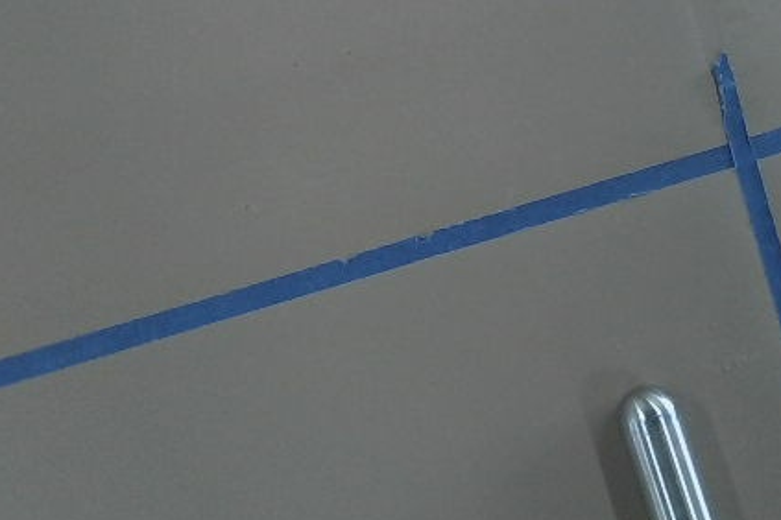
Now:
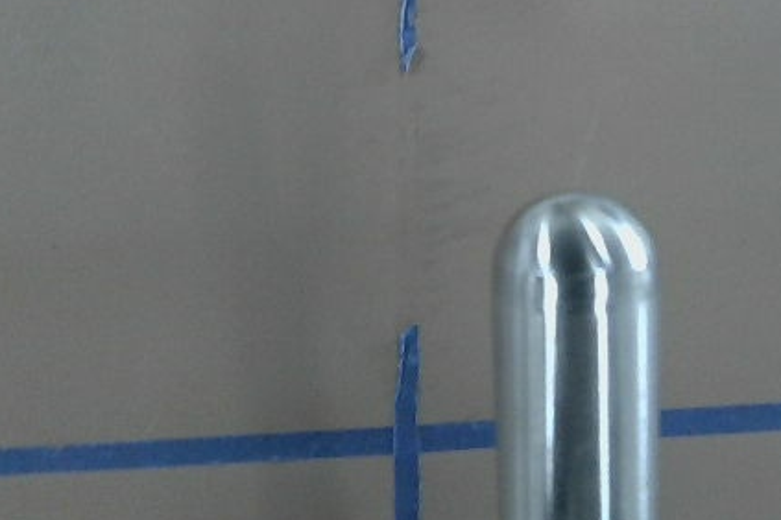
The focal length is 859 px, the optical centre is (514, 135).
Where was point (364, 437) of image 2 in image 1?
[707, 159]
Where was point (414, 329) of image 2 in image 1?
[723, 56]
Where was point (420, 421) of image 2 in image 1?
[750, 133]
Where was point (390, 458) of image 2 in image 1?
[733, 170]
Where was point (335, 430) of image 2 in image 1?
[679, 159]
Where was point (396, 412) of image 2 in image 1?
[727, 131]
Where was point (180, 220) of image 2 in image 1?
[471, 1]
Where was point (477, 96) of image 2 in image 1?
out of view
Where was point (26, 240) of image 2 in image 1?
[321, 53]
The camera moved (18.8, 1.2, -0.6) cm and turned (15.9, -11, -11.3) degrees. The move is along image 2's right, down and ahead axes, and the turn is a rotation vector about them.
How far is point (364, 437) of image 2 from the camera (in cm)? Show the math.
Same point in image 1: (707, 159)
Lens distortion: small
Corrected for the turn = (707, 159) rotated by (-15.9, 11, 11.3) degrees = (872, 476)
Parallax in x = 872 - 364 = 508 px
Pixels from centre = 872 - 514 = 358 px
Depth = (focal length * move right - pixels from centre * move ahead) / parallax = (859 * 18.8 - 358 * (-0.6)) / 508 = (16149.2 - (-214.8)) / 508 = 16364 / 508 = 32.2 cm
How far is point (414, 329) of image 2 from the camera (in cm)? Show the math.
Same point in image 1: (723, 56)
Lens distortion: small
Corrected for the turn = (723, 56) rotated by (-15.9, 11, 11.3) degrees = (903, 363)
Parallax in x = 903 - 414 = 489 px
Pixels from centre = 903 - 514 = 389 px
Depth = (focal length * move right - pixels from centre * move ahead) / parallax = (859 * 18.8 - 389 * (-0.6)) / 489 = (16149.2 - (-233.4)) / 489 = 16382.6 / 489 = 33.5 cm
